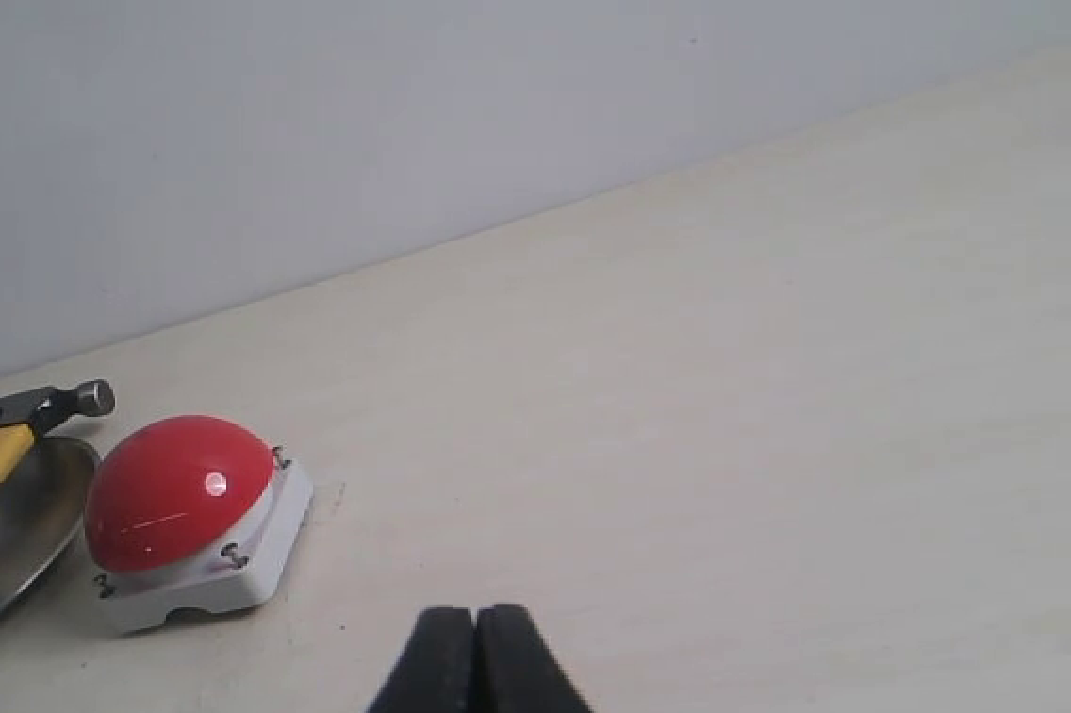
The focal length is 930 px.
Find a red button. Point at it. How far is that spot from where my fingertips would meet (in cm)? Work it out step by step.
Where the fingertips would meet: pixel (477, 678), depth ~ 12.0 cm
Red button: pixel (176, 485), depth ~ 42.0 cm
Forward = object depth - fingertip depth = 42.0 - 12.0 = 30.0 cm
Right of the fingertips ~ -13.2 cm
Down from the fingertips ~ -0.3 cm
Straight-line distance = sqrt(forward**2 + right**2 + down**2) = sqrt(30.0**2 + (-13.2)**2 + (-0.3)**2) = 32.8 cm
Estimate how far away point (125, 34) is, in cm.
61.7
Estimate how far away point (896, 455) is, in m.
0.371
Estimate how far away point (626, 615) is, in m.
0.352
